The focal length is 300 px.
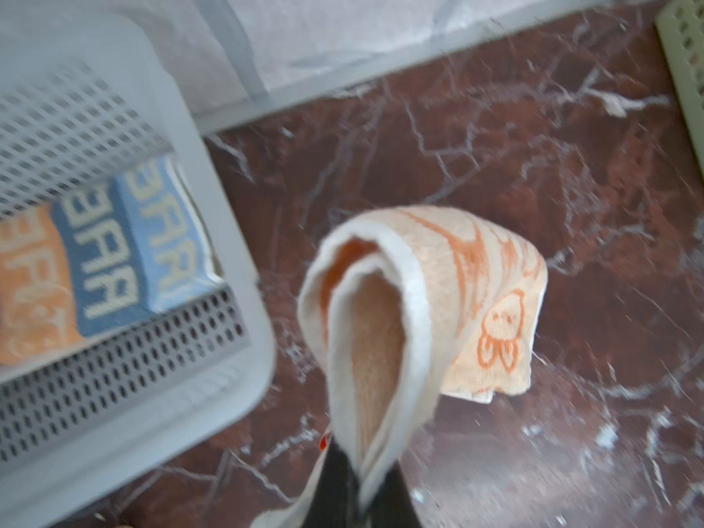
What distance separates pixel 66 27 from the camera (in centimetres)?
22.3

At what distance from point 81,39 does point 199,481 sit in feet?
1.14

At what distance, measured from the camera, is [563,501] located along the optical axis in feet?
0.82

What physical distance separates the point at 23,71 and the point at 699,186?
557 mm

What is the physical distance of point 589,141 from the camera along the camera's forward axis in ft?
0.92

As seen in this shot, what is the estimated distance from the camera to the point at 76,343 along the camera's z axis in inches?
10.40

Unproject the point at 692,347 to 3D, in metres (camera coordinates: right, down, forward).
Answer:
(0.309, 0.071, 0.254)

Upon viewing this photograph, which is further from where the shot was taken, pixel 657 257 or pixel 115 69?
pixel 657 257

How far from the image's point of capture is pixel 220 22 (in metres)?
0.25

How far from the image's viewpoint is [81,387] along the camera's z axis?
0.28 m

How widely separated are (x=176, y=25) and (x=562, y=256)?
1.243 feet

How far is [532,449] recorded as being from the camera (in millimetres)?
255

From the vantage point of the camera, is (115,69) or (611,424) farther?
(611,424)

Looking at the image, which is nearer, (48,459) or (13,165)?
(13,165)

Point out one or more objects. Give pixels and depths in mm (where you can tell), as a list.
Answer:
- white perforated plastic basket (247,320): 177 mm
- orange-and-blue lettered towel (82,274): 271 mm
- bunny towel (401,320)

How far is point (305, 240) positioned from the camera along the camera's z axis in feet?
0.95

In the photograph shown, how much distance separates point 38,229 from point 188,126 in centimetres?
19.8

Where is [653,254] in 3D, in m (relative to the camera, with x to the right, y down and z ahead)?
(0.284, -0.009, 0.265)
